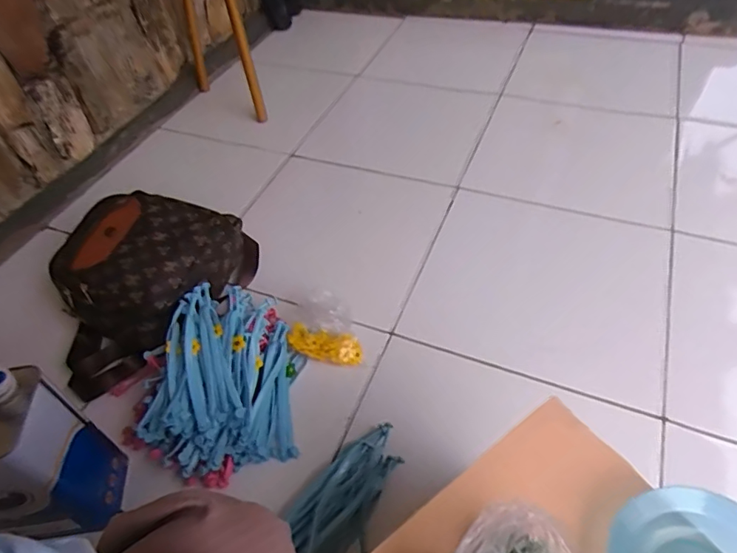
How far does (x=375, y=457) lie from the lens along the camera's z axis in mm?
656

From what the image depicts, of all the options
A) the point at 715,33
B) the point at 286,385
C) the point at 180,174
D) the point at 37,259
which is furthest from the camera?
the point at 715,33

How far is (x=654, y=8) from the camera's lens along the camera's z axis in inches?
51.25

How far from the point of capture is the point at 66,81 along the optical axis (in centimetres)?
95.0

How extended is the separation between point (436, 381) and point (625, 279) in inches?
14.65

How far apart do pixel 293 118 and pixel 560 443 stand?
3.260ft

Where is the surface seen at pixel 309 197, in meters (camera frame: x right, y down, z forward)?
(-0.128, -0.170, 1.070)

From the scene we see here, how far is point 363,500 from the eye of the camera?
2.051 feet

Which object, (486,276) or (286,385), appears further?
(486,276)

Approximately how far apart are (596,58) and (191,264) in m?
1.177

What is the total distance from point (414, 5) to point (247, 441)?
1.327m

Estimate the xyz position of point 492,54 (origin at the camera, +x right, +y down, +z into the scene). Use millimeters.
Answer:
(329, -593, 1362)

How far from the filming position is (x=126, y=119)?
114.9 centimetres

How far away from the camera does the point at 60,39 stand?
3.066 ft

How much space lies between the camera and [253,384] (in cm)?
69.9

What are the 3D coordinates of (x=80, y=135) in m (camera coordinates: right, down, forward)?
(-0.600, -0.293, 1.011)

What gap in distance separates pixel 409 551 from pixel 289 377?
0.394 m

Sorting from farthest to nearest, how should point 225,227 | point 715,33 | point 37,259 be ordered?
point 715,33
point 37,259
point 225,227

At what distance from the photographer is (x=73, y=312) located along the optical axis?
30.98 inches

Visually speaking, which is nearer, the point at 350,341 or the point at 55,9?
the point at 350,341

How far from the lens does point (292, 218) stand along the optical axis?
1.032m

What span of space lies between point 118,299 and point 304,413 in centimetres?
32.8

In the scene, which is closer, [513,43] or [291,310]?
[291,310]
